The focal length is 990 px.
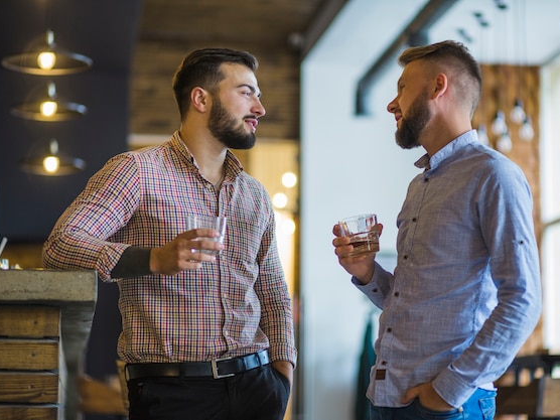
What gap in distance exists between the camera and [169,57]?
11130 millimetres

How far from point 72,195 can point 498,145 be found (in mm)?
4849

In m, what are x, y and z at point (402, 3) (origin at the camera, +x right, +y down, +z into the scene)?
(1.16, -1.96, 9.37)

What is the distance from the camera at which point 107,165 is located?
2663 mm

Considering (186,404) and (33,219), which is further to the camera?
(33,219)

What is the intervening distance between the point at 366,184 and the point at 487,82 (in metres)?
1.87

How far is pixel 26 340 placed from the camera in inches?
94.2

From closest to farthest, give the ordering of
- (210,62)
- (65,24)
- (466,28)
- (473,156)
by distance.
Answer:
1. (473,156)
2. (210,62)
3. (65,24)
4. (466,28)

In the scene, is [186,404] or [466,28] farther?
[466,28]

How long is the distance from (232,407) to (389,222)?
859 cm

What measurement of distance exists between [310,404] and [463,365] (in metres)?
8.85

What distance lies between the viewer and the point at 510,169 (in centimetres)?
228

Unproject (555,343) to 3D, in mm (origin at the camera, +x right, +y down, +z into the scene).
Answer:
(3082, 1499, 11030)

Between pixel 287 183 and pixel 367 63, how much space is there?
1.79 metres

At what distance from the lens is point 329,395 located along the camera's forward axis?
35.7ft

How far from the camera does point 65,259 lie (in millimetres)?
2393

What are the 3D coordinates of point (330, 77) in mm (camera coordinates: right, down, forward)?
(585, -1528, 11329)

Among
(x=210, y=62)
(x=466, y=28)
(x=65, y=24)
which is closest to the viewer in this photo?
(x=210, y=62)

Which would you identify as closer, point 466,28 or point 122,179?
point 122,179

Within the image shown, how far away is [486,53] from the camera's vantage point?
11.1m

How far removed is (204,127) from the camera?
2.81m

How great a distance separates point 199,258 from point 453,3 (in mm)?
6071

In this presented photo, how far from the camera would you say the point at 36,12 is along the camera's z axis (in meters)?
7.57
